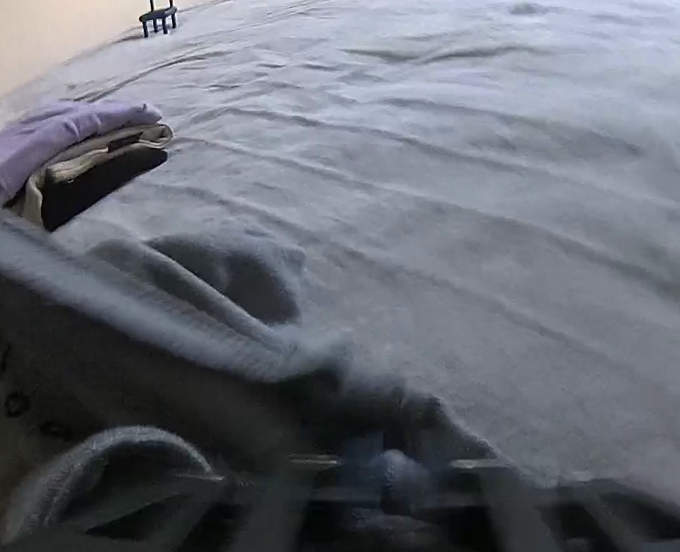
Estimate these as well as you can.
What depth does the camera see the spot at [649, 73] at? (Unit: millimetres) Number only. 417
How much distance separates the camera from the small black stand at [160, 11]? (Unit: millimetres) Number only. 1090
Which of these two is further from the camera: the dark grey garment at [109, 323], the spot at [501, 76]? spot at [501, 76]
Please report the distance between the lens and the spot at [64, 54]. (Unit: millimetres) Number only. 1628
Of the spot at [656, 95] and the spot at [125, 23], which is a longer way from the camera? spot at [125, 23]
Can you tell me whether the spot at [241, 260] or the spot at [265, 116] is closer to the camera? spot at [241, 260]
